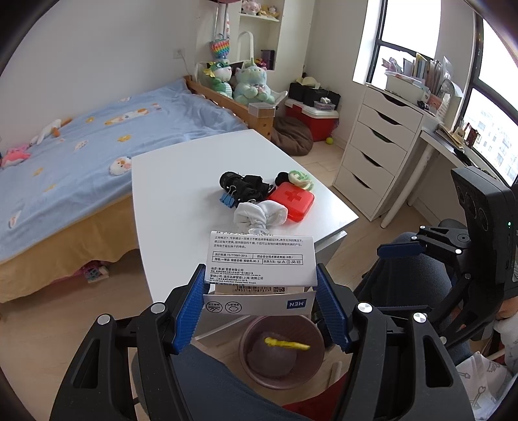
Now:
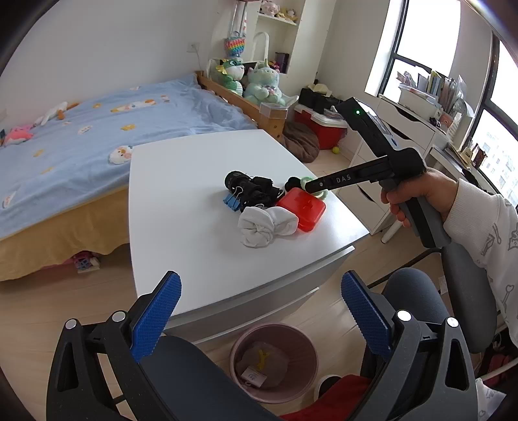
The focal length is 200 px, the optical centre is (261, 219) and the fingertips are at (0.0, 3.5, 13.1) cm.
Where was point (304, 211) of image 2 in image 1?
[293, 203]
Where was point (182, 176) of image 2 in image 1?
[180, 181]
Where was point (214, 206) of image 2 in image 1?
[211, 205]
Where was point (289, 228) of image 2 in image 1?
[280, 218]
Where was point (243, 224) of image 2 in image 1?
[238, 219]
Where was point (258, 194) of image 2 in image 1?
[249, 191]
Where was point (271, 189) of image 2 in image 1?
[261, 185]
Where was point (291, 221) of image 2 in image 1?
[281, 212]
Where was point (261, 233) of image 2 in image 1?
[255, 225]
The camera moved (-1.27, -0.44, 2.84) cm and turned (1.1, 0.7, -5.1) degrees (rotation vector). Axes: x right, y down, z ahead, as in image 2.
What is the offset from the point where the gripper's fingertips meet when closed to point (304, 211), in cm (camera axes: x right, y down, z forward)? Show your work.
Match in image 1: (293, 203)
Lens distortion: small
Corrected for the turn = (293, 203) rotated by (-1.1, -0.7, 5.1) degrees = (292, 210)
Parallax in x = 292 − 304 = -12 px
Pixels from centre = 292 − 261 = 31 px
Depth = (focal length × move right − pixels from centre × move ahead) ÷ parallax = (200 × (-1.27) − 31 × 2.84) ÷ (-12) = (-254 − 88.04) ÷ (-12) = -342.04 ÷ (-12) = 28.5 cm
Right of the camera = (x − centre x) × depth ÷ focal length = (304 − 261) × 28.5 ÷ 200 = 6.1 cm
Down from the camera = (y − centre y) × depth ÷ focal length = (211 − 219) × 28.5 ÷ 200 = -1.1 cm
From the fingertips = (right, down, depth) − fingertips = (6.1, -1.1, 28.5) − (0.0, 3.5, 13.1) = (6.1, -4.6, 15.4) cm
Between the fingers? no
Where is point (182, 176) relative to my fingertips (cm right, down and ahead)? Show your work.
Match in image 1: (180, 181)
Lens distortion: small
Corrected for the turn = (180, 181) rotated by (-1.1, -0.7, 5.1) degrees = (181, 178)
Parallax in y = 178 − 176 = 2 px, too small to triangulate
Depth by eye ≈ 31.6 cm
Right of the camera ≈ -13.5 cm
Down from the camera ≈ -7.3 cm
From the fingertips = (right, down, depth) − fingertips = (-13.5, -7.3, 31.6) − (0.0, 3.5, 13.1) = (-13.5, -10.8, 18.5) cm
Between the fingers? no
